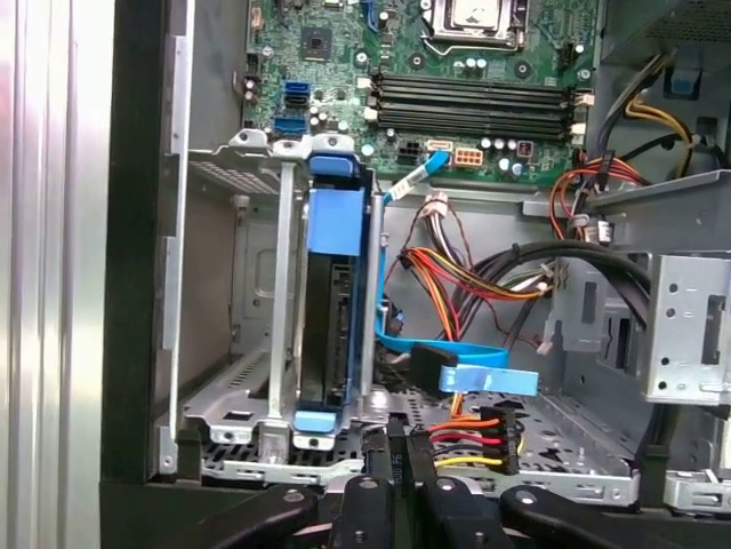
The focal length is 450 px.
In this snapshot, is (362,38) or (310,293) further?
(362,38)

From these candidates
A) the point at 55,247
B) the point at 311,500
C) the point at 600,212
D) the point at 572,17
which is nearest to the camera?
the point at 311,500

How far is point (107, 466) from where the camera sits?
0.175 meters

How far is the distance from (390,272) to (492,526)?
0.253 meters

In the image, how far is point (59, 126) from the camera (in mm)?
340

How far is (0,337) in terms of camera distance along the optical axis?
0.350m

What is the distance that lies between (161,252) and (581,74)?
0.305m

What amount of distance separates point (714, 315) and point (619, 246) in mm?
98

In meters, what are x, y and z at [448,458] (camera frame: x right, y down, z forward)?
(0.031, 0.067, 0.169)

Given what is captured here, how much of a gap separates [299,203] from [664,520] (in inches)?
7.72

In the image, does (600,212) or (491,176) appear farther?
(491,176)

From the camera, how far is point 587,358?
0.306m

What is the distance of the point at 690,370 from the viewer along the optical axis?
0.605 ft

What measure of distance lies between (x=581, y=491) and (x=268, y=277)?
24.5 centimetres

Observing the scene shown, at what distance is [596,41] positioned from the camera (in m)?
0.327

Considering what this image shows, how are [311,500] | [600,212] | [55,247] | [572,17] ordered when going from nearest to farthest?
[311,500], [600,212], [572,17], [55,247]

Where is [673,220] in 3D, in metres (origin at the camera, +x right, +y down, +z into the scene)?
(0.156, -0.030, 0.226)

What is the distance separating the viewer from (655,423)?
0.669ft

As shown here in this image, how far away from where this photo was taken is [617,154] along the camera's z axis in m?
0.333

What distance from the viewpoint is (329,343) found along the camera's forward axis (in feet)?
0.633

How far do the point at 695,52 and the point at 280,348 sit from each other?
33.7 cm

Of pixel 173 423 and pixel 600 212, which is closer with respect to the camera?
pixel 173 423

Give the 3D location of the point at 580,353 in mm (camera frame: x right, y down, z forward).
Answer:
(151, 52, 314)
